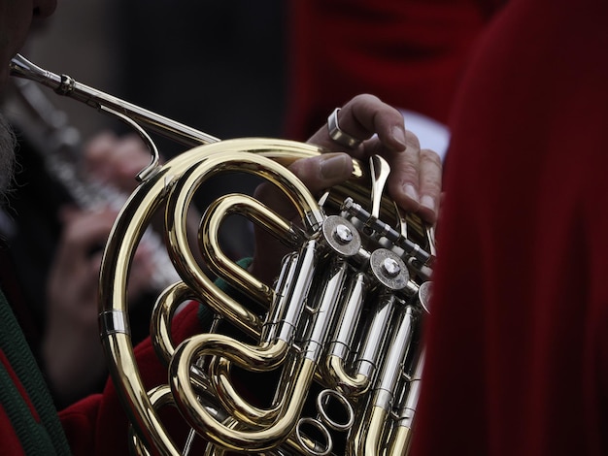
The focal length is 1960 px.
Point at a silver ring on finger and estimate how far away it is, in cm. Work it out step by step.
Position in the image: (339, 132)
Endpoints: (329, 114), (353, 147)
Size in the image = √((353 − 329)² + (147 − 114)²) = 41 px
Physical size ≈ 2.3 cm
Distance = focal length × physical size ÷ size in the image = 1960 × 2.3 ÷ 41 = 110.0 cm
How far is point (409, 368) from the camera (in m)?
1.029
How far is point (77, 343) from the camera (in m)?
1.462
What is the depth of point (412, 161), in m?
1.099
